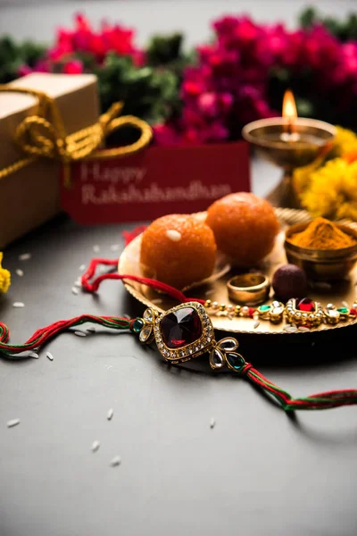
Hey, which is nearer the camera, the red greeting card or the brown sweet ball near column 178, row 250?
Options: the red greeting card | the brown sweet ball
the brown sweet ball
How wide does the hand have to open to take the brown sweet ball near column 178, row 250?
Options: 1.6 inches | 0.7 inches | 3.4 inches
1.6 inches
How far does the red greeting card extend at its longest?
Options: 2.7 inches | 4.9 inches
4.9 inches
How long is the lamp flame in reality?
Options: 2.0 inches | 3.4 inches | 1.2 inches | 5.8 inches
1.2 inches
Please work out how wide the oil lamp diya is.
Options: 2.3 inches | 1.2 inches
2.3 inches
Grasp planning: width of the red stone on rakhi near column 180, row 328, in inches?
0.7 inches
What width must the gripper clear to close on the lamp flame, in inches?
0.4 inches
